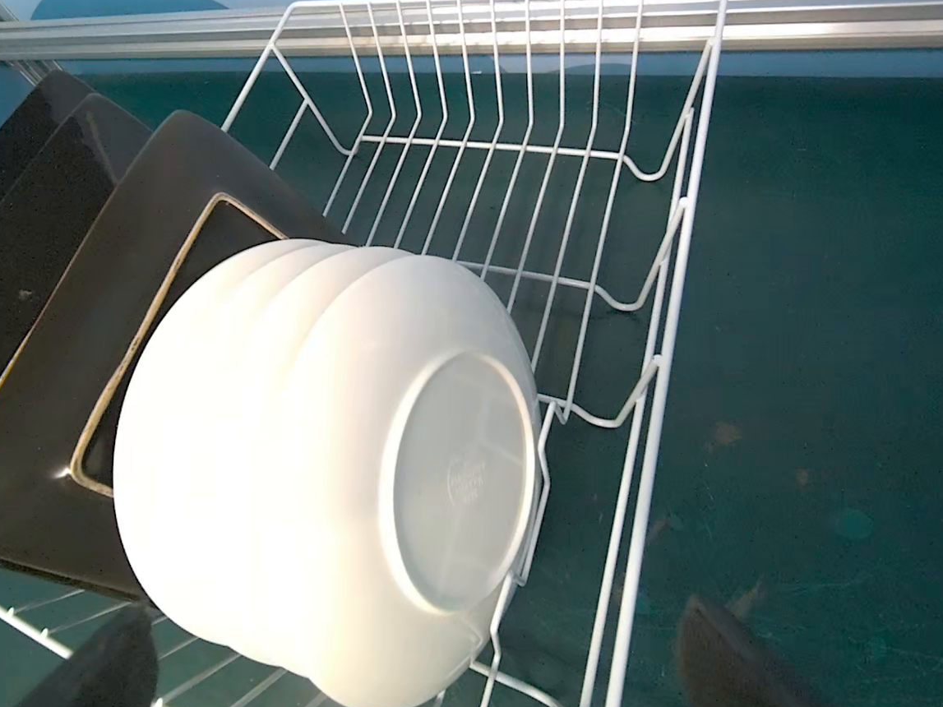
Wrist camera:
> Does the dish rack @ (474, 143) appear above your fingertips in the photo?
yes
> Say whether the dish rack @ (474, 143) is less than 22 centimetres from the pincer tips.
no
